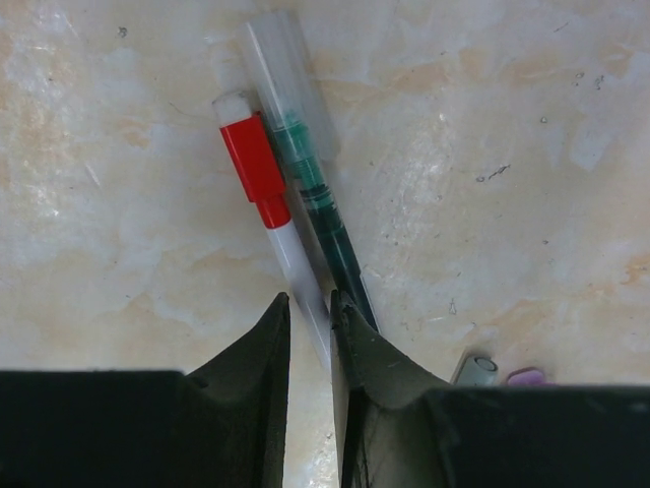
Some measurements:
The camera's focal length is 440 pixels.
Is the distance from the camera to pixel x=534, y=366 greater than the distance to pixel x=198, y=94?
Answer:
yes
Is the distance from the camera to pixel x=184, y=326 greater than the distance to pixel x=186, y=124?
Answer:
yes
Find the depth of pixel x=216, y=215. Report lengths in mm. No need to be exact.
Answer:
About 143 millimetres from the camera.
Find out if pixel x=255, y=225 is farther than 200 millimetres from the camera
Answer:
no
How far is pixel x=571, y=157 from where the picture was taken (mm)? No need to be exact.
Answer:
147 millimetres.
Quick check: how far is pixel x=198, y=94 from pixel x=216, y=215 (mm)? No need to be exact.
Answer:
Looks like 38 millimetres.
